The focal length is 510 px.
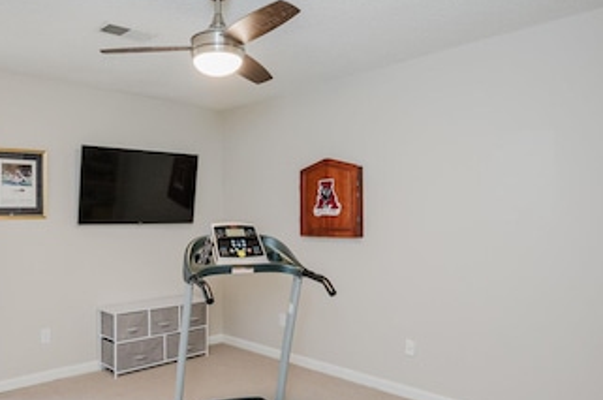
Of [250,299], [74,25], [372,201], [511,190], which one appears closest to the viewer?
[74,25]

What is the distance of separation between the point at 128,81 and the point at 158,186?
106 cm

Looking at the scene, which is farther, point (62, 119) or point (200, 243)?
point (62, 119)

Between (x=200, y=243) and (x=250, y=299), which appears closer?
(x=200, y=243)

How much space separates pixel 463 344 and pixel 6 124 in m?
3.87

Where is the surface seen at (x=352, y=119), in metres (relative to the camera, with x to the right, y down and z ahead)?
(0.38, -0.67, 4.46)

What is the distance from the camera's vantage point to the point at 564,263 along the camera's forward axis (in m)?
3.40

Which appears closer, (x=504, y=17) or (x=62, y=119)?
(x=504, y=17)

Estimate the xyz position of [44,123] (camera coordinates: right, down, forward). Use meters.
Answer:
(-2.21, -0.66, 4.05)

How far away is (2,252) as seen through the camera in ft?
12.3

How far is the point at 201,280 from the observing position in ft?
9.40

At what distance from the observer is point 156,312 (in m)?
4.51

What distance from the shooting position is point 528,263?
3530mm

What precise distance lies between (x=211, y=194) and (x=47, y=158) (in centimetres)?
184

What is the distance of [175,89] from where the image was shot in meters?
4.61

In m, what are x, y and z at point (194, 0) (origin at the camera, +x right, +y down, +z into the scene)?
(-0.61, -1.09, 2.78)

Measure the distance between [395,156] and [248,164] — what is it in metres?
1.71

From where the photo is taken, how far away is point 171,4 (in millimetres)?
2801

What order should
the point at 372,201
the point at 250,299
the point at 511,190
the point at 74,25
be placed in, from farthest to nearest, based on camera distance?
the point at 250,299 > the point at 372,201 > the point at 511,190 > the point at 74,25

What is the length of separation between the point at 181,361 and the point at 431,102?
2.58 meters

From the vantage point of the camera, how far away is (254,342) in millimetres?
5167

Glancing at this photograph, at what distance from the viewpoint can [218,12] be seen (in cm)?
255

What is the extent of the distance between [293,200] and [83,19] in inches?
101
